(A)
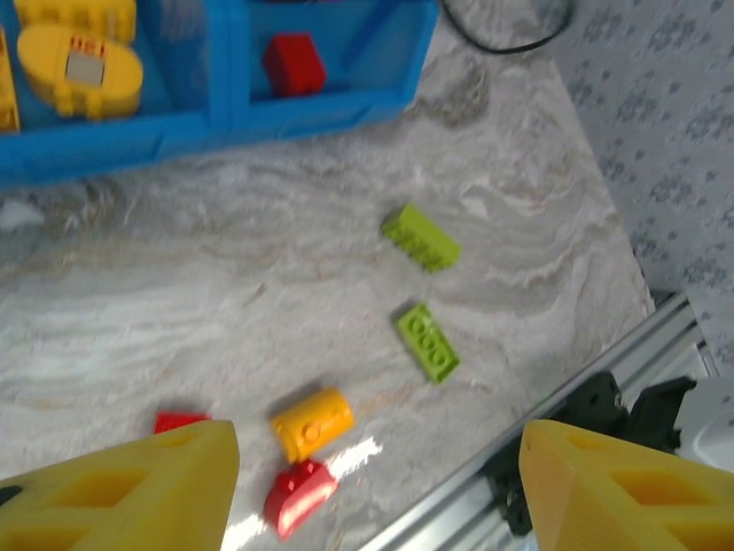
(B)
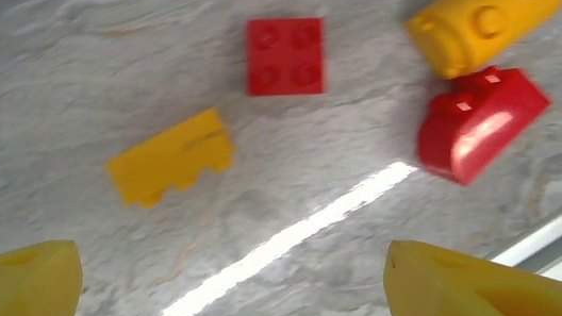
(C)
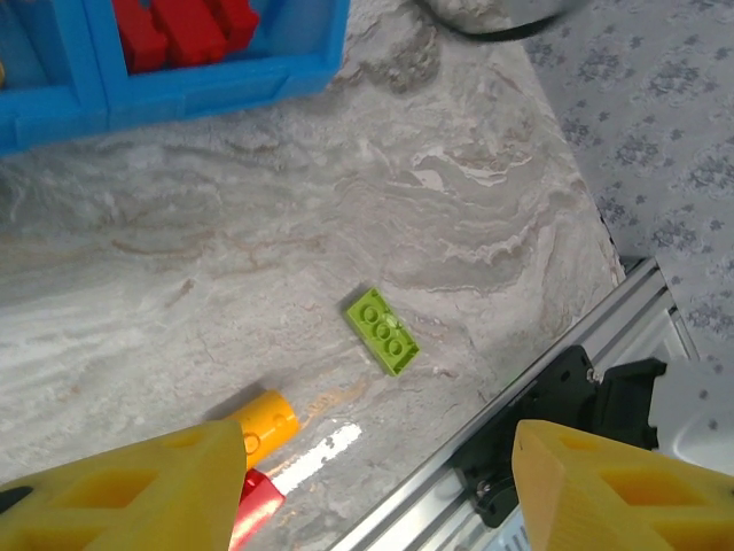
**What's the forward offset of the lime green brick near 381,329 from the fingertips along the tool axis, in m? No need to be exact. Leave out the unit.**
0.23

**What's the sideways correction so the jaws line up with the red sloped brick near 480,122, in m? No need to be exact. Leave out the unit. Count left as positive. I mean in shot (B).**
-0.10

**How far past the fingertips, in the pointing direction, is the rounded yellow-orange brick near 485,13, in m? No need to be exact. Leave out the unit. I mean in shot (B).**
0.09

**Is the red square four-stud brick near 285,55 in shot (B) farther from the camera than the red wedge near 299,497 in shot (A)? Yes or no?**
no

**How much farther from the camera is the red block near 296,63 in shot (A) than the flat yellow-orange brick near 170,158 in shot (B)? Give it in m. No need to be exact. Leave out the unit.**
0.18

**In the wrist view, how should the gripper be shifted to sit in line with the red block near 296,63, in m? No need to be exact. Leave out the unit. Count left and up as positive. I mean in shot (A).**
(0.06, 0.07)

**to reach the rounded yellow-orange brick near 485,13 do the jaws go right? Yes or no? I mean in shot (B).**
yes

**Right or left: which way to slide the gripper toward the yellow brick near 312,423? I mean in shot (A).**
left

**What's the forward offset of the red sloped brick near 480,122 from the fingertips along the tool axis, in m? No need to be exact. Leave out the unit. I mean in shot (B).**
0.07

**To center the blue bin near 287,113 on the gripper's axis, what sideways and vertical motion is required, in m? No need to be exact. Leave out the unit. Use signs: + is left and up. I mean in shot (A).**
(0.06, 0.04)

